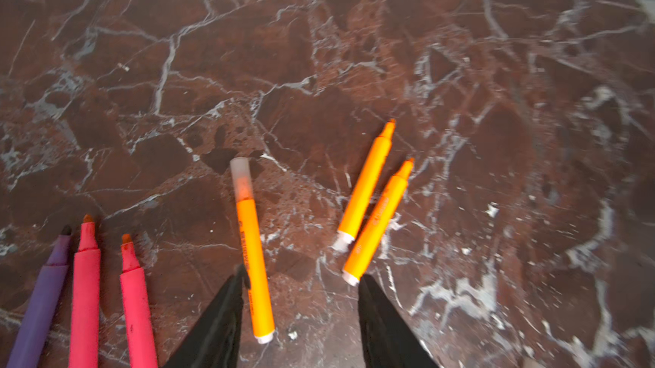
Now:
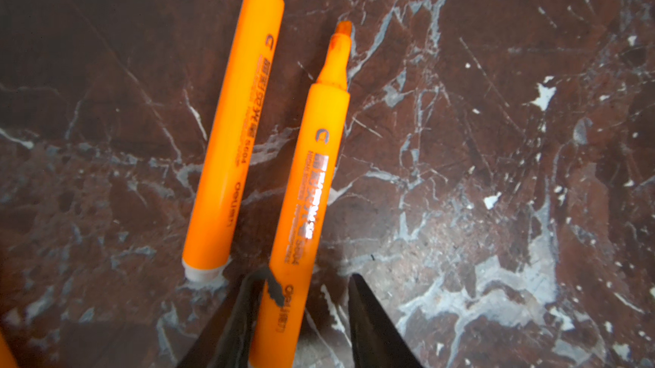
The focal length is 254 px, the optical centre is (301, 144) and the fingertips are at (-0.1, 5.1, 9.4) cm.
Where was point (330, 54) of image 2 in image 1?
[402, 167]
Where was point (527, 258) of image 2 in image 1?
[481, 284]
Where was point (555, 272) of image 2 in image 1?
[495, 296]
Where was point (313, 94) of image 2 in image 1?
[393, 179]
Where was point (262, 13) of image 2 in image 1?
[382, 147]
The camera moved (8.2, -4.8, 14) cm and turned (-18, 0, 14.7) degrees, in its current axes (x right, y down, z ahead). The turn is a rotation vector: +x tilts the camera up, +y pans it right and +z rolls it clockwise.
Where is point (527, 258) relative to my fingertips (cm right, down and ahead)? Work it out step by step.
Same point in image 1: (481, 284)
Lens distortion: small, but non-square pixels can throw off triangulation
Depth by eye ≈ 10.9 cm
Right of the camera ≈ 9.7 cm
Down from the camera ≈ 4.6 cm
Offset = (right, down, depth) - fingertips = (9.7, 4.6, 10.9) - (-0.1, 5.1, 9.4) = (9.8, -0.5, 1.5) cm
Is that point where the fingertips would close? no
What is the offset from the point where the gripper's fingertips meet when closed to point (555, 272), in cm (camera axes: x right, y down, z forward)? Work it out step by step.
Same point in image 1: (495, 296)
Lens distortion: small, but non-square pixels can throw off triangulation
Depth by eye ≈ 11.0 cm
Right of the camera ≈ 11.0 cm
Down from the camera ≈ 5.2 cm
Offset = (right, down, depth) - fingertips = (11.0, 5.2, 11.0) - (-0.1, 5.1, 9.4) = (11.1, 0.1, 1.6) cm
Is that point where the fingertips would close? no
